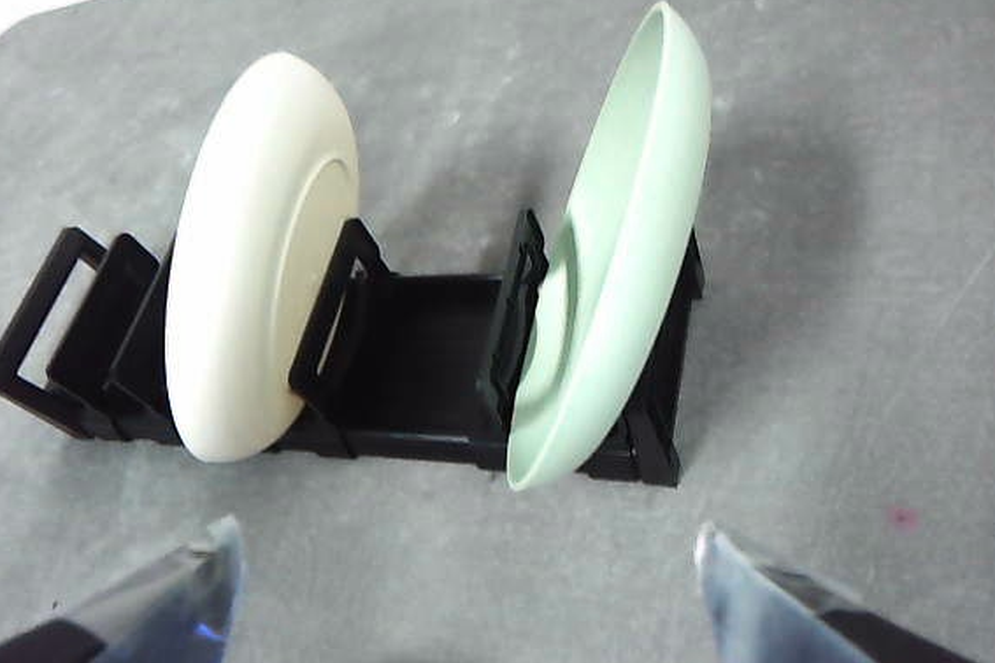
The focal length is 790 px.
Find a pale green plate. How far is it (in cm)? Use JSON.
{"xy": [632, 199], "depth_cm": 23.5}
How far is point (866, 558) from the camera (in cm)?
32.5
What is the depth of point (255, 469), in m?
0.466
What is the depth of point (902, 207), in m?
0.395
